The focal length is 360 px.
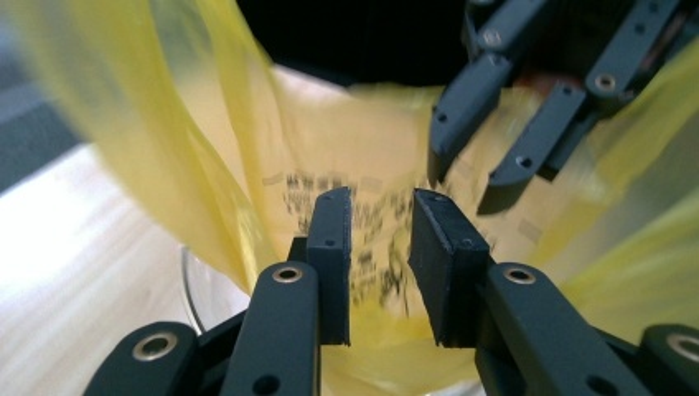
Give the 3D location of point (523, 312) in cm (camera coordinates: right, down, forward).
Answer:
(3.0, 2.0, 6.2)

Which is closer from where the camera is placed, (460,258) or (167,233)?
(460,258)

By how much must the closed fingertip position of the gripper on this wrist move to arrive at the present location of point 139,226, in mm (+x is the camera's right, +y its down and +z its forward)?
(-212, 20, 230)

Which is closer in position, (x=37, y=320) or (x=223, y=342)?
(x=223, y=342)

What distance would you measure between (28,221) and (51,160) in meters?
1.13

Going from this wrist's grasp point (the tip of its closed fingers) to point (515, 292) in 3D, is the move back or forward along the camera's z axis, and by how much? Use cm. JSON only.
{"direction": "back", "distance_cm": 4.5}

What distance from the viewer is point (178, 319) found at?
0.29 metres

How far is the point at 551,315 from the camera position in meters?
0.06

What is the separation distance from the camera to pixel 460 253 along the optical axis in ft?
0.25

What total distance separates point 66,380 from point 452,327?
294 millimetres

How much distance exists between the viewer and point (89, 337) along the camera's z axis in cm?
27.1

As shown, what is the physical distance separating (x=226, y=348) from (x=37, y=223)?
0.37 m

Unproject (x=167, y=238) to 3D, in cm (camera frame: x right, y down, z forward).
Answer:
(-17.3, 3.8, 33.9)

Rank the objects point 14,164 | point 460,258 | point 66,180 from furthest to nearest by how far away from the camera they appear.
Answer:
point 14,164 > point 66,180 > point 460,258

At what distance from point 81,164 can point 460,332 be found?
44.1 centimetres

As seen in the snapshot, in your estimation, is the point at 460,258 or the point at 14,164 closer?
the point at 460,258

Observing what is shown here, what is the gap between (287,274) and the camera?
76 mm

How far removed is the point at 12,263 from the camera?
0.982 feet

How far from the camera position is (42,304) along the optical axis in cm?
28.1

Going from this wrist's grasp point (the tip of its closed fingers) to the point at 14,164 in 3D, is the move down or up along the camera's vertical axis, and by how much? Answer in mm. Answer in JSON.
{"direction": "up", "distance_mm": 118}

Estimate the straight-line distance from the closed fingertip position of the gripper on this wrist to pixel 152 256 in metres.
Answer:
0.29

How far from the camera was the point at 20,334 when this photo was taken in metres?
0.27

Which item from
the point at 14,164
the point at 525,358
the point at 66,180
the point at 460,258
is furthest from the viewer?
the point at 14,164

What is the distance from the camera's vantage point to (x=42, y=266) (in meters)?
0.30

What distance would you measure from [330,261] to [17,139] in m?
1.65

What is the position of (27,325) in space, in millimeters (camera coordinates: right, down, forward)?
(-244, 97, 269)

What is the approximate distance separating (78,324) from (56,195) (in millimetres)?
150
